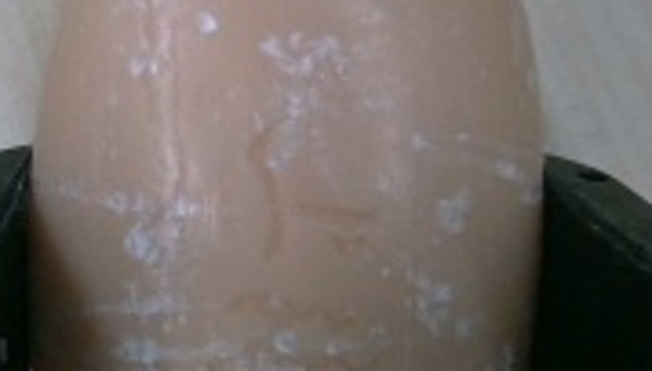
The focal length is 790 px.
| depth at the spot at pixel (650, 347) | 0.075 meters. |
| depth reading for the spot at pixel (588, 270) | 0.084 meters. |
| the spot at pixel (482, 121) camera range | 0.080 meters. |
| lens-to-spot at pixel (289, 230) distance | 0.072 meters. |
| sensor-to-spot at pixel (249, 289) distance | 0.072 meters. |
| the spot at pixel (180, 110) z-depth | 0.072 meters. |
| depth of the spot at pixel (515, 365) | 0.087 meters. |
